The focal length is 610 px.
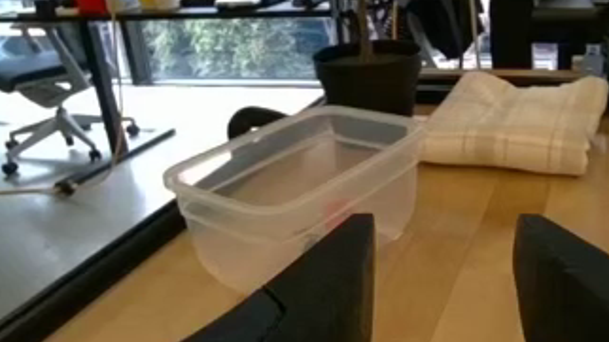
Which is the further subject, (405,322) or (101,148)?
(101,148)

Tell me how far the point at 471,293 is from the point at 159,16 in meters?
2.131

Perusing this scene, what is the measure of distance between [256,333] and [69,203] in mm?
2965

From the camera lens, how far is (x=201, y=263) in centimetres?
48.6

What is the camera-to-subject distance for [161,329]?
16.43 inches

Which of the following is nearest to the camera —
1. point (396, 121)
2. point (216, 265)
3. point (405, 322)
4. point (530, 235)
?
point (530, 235)

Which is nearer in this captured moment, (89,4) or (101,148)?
(89,4)

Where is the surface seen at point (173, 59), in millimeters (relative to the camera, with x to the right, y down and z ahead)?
(-784, -684, 3846)

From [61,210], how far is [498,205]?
255.9cm

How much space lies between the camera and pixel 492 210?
1.635 ft

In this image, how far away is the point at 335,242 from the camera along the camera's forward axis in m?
0.093

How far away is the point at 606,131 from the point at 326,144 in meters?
0.324

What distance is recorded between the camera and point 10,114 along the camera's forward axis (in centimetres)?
411.0

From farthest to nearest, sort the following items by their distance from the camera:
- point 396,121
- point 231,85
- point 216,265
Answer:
point 231,85 > point 396,121 > point 216,265

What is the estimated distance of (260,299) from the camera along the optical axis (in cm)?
7.5

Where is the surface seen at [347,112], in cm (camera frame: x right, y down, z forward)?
(3.7, -5.0, 51.5)

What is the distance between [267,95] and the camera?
357.7 centimetres

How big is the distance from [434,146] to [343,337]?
0.523 meters

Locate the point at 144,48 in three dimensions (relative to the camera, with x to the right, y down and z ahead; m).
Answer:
(-0.963, -0.759, 3.892)

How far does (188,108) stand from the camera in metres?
3.730

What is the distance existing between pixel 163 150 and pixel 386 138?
9.695ft

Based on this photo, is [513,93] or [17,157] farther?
[17,157]

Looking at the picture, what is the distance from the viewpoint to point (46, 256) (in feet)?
7.883
